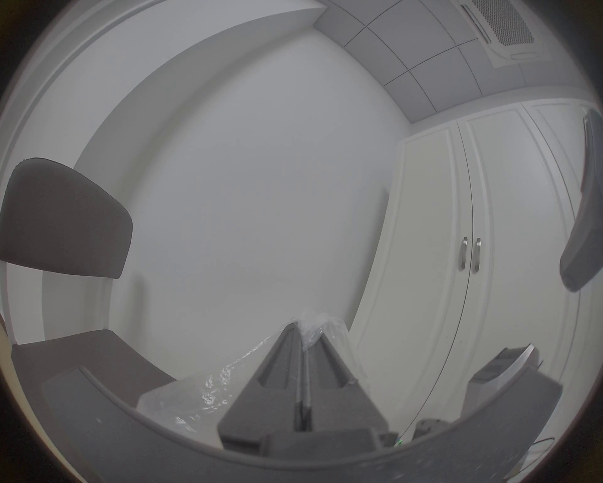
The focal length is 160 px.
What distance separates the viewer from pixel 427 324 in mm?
403

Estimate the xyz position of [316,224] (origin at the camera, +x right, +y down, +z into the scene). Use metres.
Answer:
(0.069, -0.083, 0.793)

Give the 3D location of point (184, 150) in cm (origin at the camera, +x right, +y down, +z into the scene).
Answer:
(-46.5, -36.1, 49.9)

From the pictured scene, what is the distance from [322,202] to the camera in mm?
808

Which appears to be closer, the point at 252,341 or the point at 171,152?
the point at 171,152

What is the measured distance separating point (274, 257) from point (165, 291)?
45.8 centimetres

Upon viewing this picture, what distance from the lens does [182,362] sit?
1.582ft

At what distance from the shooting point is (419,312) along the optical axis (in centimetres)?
44.3

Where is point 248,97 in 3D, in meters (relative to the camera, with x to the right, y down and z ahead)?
(-0.267, -0.709, 0.608)

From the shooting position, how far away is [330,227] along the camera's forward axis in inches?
32.79

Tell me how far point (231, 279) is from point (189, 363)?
0.43 metres

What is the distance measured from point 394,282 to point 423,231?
22.7 centimetres

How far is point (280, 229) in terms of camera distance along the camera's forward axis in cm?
70.5

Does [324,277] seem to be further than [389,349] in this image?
Yes

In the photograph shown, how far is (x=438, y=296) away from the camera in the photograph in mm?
410

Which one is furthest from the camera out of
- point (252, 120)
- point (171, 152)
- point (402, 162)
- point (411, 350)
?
point (402, 162)

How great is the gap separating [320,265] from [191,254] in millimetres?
577

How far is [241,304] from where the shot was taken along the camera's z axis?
0.62 metres

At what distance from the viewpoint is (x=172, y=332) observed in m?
0.48

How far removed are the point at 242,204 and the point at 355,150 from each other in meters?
0.79

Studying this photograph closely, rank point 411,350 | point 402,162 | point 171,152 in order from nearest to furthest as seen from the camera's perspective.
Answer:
point 411,350
point 171,152
point 402,162

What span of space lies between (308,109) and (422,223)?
0.85 m

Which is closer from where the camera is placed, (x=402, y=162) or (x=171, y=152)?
(x=171, y=152)
